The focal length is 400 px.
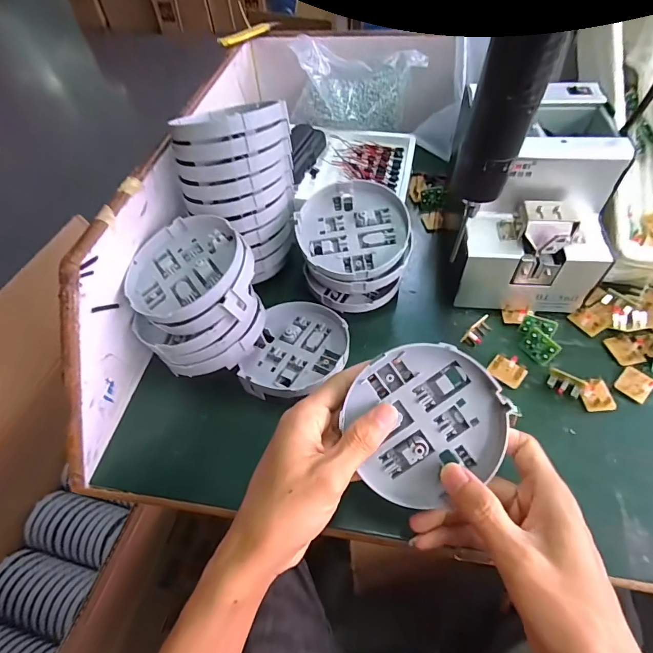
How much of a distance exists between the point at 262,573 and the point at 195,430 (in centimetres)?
21.9

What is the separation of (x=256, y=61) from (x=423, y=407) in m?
0.581

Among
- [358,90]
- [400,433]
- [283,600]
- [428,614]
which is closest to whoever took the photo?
[400,433]

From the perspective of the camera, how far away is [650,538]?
0.944 ft

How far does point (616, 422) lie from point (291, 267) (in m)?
0.344

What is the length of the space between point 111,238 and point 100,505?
0.660 m

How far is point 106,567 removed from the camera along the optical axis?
0.534 metres

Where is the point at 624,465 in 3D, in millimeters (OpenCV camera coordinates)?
(238, 111, 321)

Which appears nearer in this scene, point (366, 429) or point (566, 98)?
point (366, 429)

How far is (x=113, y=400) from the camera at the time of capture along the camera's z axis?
35.1 centimetres

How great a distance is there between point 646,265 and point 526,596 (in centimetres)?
31.6

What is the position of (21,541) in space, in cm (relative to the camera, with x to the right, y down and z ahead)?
(-55.4, 39.1, 72.9)

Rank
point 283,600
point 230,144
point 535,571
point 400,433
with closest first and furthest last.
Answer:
1. point 535,571
2. point 400,433
3. point 230,144
4. point 283,600

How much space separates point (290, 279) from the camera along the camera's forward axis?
0.457 metres

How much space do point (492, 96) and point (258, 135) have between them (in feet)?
0.680

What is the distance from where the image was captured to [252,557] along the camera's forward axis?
0.717 ft

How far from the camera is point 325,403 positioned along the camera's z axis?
0.873 ft

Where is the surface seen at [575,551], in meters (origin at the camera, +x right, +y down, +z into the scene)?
(0.133, 0.120, 0.215)

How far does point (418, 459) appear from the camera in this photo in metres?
0.265

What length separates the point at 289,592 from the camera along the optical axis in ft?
1.601

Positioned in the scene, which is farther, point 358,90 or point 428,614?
point 428,614

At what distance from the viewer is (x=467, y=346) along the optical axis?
1.298 ft
